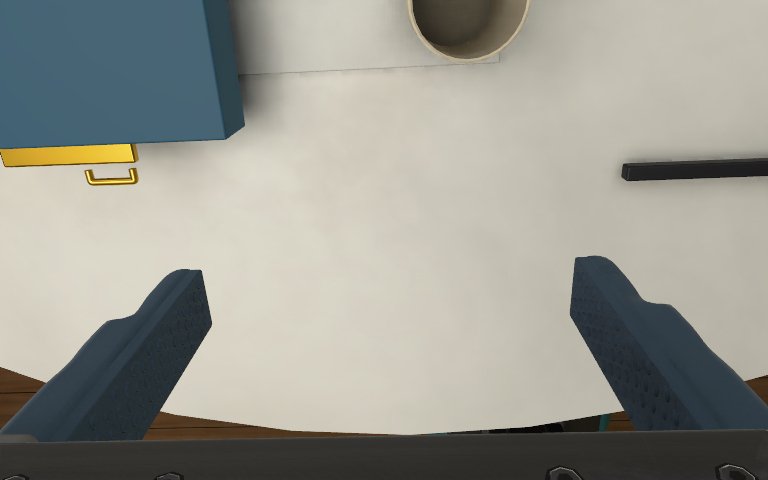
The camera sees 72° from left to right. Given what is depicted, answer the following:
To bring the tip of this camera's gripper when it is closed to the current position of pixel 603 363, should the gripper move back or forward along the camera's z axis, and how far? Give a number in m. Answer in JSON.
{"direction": "back", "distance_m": 0.028}

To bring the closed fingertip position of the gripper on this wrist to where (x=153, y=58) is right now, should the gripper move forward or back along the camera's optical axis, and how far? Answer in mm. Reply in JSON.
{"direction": "forward", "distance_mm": 224}

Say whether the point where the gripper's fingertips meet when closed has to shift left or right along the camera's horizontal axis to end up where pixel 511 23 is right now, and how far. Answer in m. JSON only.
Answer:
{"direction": "right", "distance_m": 0.080}

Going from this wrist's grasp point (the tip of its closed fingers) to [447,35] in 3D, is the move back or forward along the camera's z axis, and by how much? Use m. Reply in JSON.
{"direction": "forward", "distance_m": 0.284}

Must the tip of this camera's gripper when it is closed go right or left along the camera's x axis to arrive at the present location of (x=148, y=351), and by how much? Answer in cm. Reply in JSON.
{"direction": "left", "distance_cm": 5.7}

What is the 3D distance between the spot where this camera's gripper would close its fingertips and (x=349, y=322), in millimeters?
411

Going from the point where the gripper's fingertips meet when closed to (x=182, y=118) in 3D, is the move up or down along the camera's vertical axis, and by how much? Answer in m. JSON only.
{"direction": "up", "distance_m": 0.108}

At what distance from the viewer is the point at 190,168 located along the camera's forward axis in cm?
50.5

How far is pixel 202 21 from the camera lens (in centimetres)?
37.7

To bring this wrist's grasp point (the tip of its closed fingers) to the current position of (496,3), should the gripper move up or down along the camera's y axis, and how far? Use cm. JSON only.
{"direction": "up", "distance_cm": 19.8}

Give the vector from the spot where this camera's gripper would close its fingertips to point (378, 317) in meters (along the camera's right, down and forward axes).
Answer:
(-0.007, 0.066, 0.399)

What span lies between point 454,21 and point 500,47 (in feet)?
0.455

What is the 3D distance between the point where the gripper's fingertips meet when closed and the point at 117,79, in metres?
0.332

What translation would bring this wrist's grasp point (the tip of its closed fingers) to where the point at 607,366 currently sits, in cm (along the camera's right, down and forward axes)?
(5.4, 1.5, -3.2)

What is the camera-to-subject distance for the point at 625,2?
438 mm

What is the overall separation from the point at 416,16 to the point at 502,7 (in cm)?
8.4

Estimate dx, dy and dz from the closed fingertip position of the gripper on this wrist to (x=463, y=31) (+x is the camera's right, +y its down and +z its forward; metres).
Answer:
(0.065, -0.190, 0.282)

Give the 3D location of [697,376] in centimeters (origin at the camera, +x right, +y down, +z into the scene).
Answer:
(6.0, 2.6, 10.2)

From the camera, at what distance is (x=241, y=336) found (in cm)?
57.7

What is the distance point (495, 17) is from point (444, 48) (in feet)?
0.143
